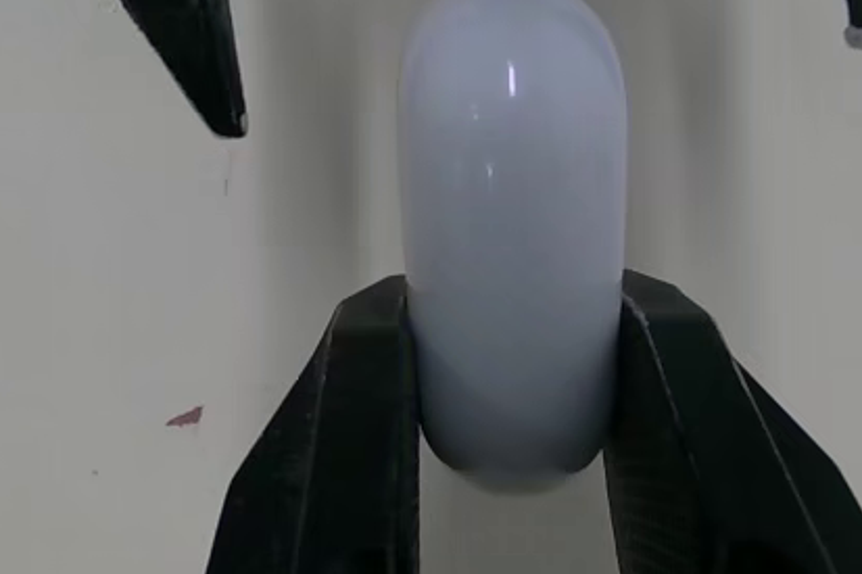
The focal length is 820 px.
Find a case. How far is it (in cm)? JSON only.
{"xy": [514, 236], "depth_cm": 6.9}
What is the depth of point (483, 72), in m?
0.072
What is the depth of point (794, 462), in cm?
6.5
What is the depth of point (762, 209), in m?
0.174
